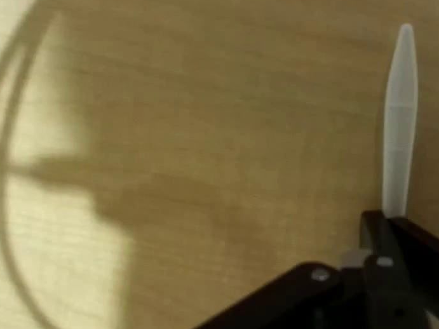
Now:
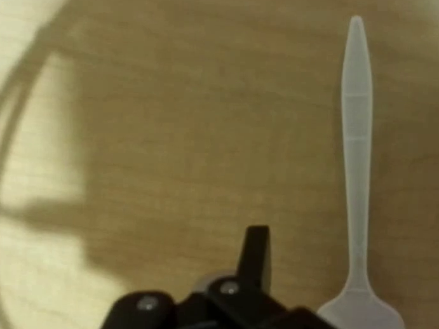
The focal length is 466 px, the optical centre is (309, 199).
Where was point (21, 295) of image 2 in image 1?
[57, 297]
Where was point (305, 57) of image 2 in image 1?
[341, 65]
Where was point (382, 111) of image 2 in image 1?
[419, 122]
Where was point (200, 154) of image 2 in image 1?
[232, 162]
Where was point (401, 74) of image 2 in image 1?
out of view
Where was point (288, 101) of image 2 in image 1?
[323, 111]
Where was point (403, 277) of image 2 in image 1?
hidden
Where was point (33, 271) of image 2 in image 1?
[68, 274]
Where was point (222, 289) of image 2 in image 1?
on the gripper
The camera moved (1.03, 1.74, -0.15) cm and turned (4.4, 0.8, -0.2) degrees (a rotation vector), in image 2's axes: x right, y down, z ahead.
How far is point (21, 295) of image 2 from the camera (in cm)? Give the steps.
Same point in image 1: (57, 297)
Lens distortion: small
With the camera's turn undone = (57, 297) rotated by (-4.4, -0.8, 0.2) degrees = (43, 335)
Shift in y = 335 - 295 = 40 px
Pixels from centre = 335 - 199 = 136 px
Depth = (focal length * move down - pixels from centre * move ahead) / shift = (466 * 1.74 - 136 * (-0.15)) / 40 = (810.84 - (-20.4)) / 40 = 831.24 / 40 = 20.8 cm
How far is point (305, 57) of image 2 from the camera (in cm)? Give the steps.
Same point in image 1: (341, 65)
Lens distortion: small
With the camera's turn undone = (341, 65) rotated by (-4.4, -0.8, 0.2) degrees = (334, 103)
Shift in y = 103 - 57 = 46 px
Pixels from centre = 103 - 199 = -96 px
Depth = (focal length * move down - pixels from centre * move ahead) / shift = (466 * 1.74 - (-96) * (-0.15)) / 46 = (810.84 - 14.4) / 46 = 796.44 / 46 = 17.3 cm
